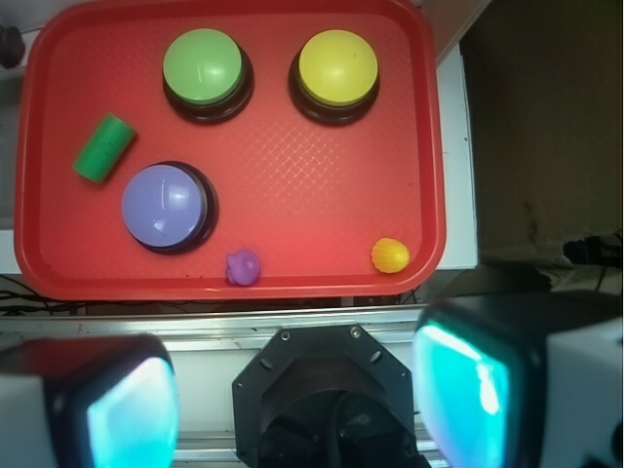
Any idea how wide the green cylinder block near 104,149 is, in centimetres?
3.0 centimetres
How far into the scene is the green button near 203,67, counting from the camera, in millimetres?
278 millimetres
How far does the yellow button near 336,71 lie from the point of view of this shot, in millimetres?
280 millimetres
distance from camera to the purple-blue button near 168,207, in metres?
0.277 metres
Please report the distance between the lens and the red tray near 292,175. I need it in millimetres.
310 millimetres
